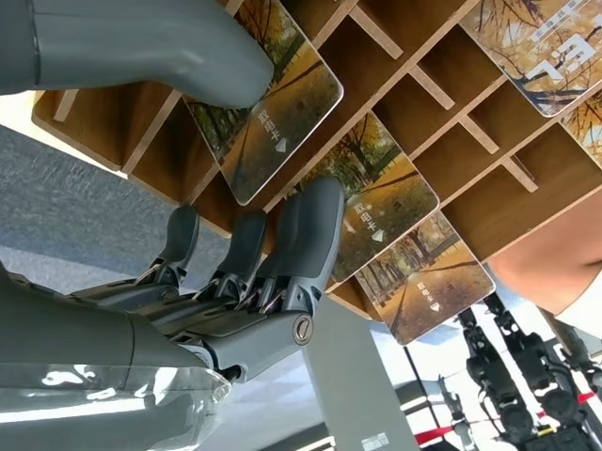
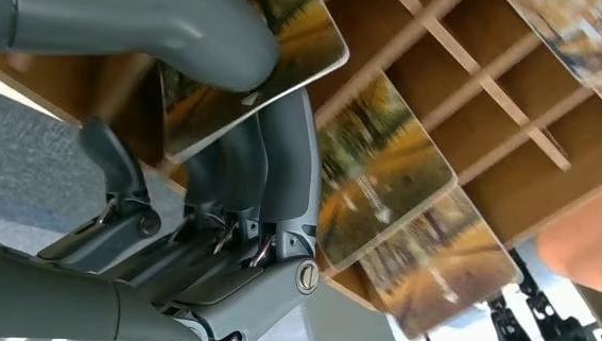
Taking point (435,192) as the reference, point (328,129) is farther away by 2.5 centimetres.
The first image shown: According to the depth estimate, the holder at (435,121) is 13.6 centimetres from the camera.
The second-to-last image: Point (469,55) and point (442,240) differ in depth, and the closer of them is point (469,55).
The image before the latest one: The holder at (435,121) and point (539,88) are 3.1 centimetres apart.
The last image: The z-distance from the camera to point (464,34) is 13.3 centimetres.
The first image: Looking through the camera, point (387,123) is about 14.9 centimetres away.
